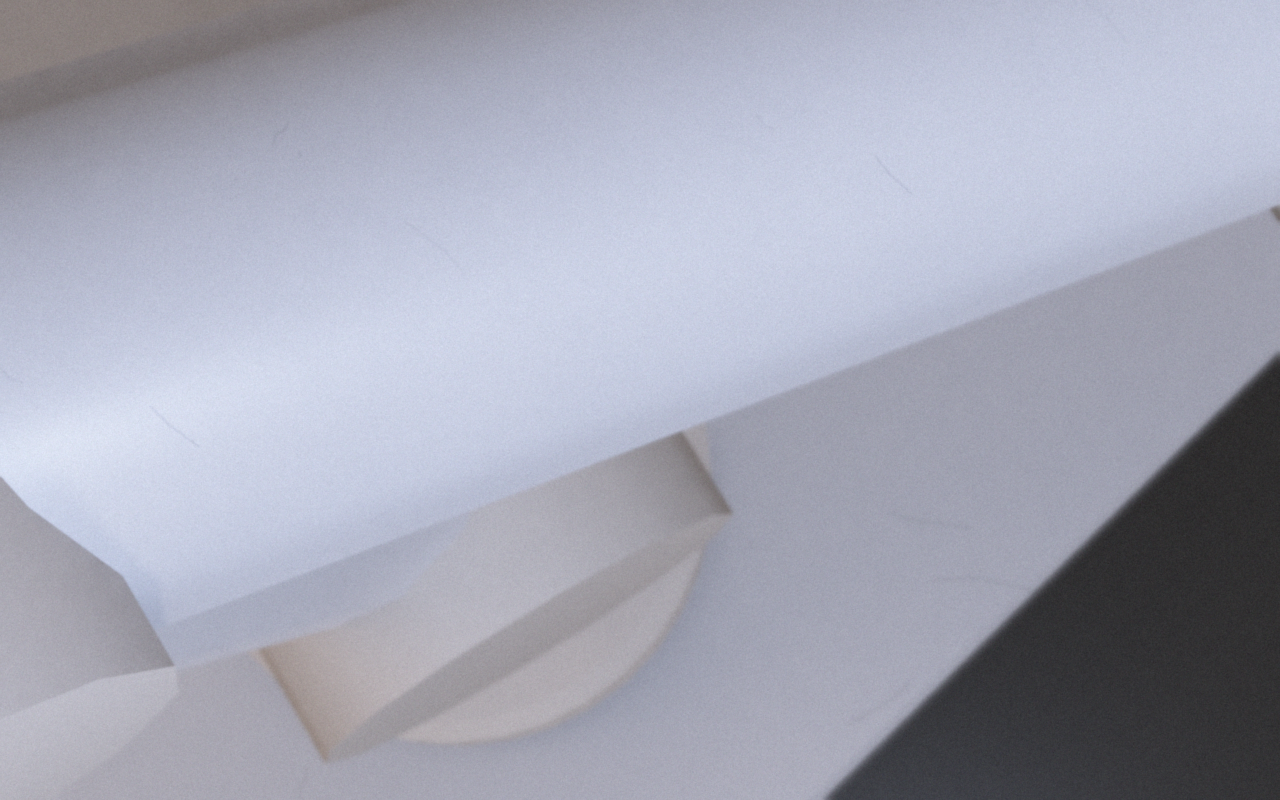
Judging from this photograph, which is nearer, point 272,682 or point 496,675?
point 496,675

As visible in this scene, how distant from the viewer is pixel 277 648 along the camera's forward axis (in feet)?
1.393

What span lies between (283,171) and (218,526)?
0.037 meters

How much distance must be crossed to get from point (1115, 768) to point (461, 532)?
90.5 cm

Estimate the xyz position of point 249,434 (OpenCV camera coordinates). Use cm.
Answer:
(-4.0, 0.3, 26.4)

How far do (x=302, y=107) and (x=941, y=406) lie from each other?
0.303 meters

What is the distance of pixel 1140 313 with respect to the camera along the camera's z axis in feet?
1.827

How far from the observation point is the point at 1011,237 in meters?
0.303

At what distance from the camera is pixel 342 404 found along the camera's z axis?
0.879 feet

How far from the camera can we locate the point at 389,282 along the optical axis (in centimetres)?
26.8

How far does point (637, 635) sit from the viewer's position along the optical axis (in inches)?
20.32

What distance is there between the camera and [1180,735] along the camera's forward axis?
126.1 centimetres

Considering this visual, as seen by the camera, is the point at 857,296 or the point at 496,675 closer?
the point at 857,296

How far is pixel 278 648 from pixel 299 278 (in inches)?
6.72

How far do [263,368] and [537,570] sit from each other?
14.6cm

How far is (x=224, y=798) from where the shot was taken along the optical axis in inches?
21.57

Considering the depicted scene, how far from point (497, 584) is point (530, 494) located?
15mm

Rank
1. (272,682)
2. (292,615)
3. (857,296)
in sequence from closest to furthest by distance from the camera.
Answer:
(857,296) → (292,615) → (272,682)

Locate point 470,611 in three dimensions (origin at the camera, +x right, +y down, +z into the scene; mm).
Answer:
(-26, 33, 404)

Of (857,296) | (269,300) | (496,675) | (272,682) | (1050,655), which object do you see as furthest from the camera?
(1050,655)

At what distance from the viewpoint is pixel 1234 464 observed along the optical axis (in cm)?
128.0

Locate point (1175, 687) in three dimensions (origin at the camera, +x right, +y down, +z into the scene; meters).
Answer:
(0.259, 0.139, 1.264)
